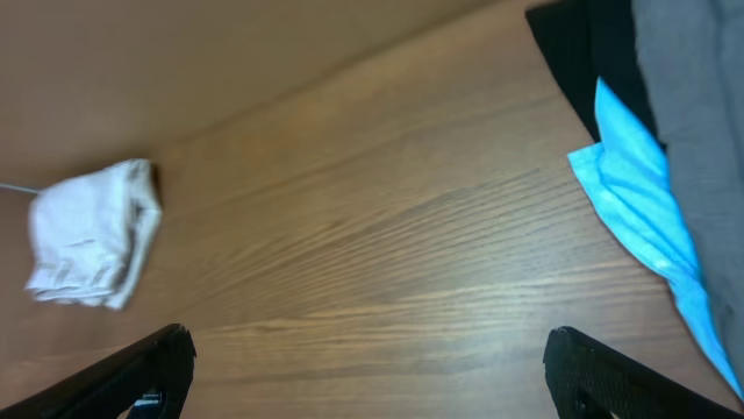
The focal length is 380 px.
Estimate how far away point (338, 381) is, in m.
0.476
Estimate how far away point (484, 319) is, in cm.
42.1
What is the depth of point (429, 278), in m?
0.460
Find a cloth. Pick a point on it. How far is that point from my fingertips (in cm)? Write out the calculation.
Where the fingertips would meet: pixel (367, 346), depth: about 9.5 cm
Cloth: pixel (94, 217), depth: about 69.8 cm
Forward = object depth - fingertip depth = 69.8 - 9.5 = 60.3 cm
Right of the fingertips: about -51.1 cm
Down from the fingertips: about -1.8 cm
Straight-line distance = sqrt(forward^2 + right^2 + down^2) = sqrt(60.3^2 + (-51.1)^2 + (-1.8)^2) = 79.1 cm
